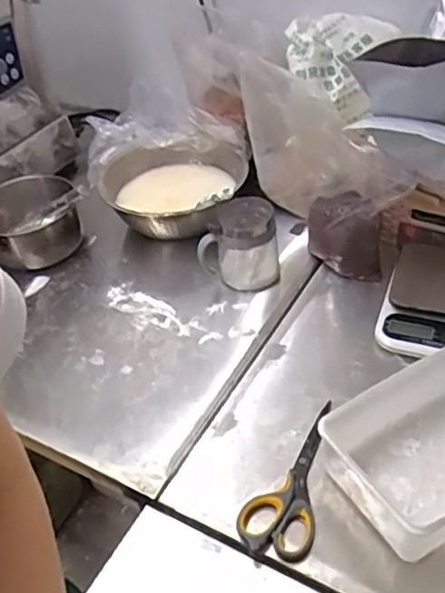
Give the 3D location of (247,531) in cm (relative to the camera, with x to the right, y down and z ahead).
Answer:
(2.6, 23.7, 59.7)

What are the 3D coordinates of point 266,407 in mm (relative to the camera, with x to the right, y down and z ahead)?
(52, 132, 704)

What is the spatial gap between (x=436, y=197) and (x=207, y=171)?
41.0 cm

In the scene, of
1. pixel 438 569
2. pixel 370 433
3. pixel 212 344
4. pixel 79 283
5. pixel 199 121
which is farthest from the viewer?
pixel 199 121

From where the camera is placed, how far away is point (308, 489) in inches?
24.17

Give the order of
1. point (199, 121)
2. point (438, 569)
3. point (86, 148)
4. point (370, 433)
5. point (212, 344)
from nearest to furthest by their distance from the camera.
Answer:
point (438, 569)
point (370, 433)
point (212, 344)
point (199, 121)
point (86, 148)

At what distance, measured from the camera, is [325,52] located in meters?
0.887

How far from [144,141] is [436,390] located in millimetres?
656

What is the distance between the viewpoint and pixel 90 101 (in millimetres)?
1269

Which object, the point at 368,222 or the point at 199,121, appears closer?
the point at 368,222

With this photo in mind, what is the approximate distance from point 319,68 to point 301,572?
690mm

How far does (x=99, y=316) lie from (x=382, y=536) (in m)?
0.468

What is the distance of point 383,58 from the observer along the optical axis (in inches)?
27.58

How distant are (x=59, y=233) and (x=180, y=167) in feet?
0.822

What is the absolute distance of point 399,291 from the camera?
809 millimetres

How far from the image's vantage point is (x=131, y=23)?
112.8 centimetres

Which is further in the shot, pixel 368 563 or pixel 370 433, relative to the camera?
pixel 370 433

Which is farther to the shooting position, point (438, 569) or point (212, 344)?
point (212, 344)

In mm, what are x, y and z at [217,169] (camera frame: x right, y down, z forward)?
(-9, -219, 1036)

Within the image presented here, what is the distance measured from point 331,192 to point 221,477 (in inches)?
18.35

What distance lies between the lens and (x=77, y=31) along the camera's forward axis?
119.7 cm

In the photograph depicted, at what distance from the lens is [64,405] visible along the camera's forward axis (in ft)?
2.385

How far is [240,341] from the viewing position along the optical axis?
79.4cm
